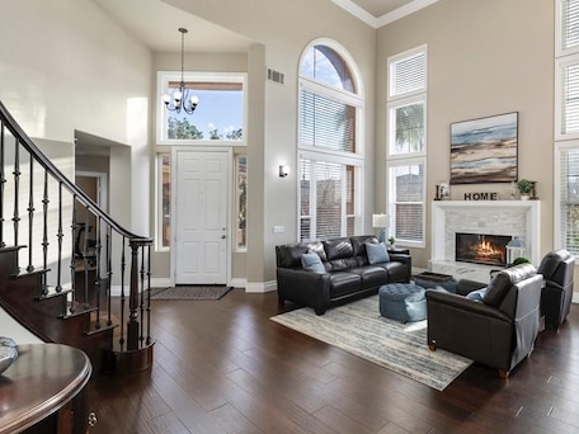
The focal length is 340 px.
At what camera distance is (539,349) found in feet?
10.5

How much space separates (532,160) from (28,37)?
708 centimetres

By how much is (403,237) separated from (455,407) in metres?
5.07

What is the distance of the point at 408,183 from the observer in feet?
23.2

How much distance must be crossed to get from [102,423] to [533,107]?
22.0 feet

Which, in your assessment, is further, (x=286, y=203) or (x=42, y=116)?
(x=286, y=203)

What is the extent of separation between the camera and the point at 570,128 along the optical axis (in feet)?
15.5

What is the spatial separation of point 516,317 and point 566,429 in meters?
0.82

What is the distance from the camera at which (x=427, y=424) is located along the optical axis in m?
2.23

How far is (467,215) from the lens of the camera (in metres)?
5.95

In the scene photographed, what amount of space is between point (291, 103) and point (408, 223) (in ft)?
11.5

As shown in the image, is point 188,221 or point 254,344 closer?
point 254,344

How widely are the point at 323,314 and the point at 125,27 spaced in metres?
5.34

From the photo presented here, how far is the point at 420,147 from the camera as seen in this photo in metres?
6.77

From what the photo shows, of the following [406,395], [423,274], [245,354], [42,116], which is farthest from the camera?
[423,274]

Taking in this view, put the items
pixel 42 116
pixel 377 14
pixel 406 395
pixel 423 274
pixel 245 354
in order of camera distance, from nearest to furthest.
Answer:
pixel 406 395
pixel 245 354
pixel 42 116
pixel 423 274
pixel 377 14

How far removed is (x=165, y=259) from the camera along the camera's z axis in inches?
255

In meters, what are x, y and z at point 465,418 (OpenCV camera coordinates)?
(1.24, 1.41, 2.25)

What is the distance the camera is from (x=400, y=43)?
715 centimetres

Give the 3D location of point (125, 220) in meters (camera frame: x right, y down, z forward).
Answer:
(-2.67, 0.04, 6.09)

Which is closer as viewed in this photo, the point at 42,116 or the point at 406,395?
the point at 406,395

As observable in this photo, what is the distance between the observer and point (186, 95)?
6417 mm

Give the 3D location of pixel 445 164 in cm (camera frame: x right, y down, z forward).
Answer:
(308, -105, 631)
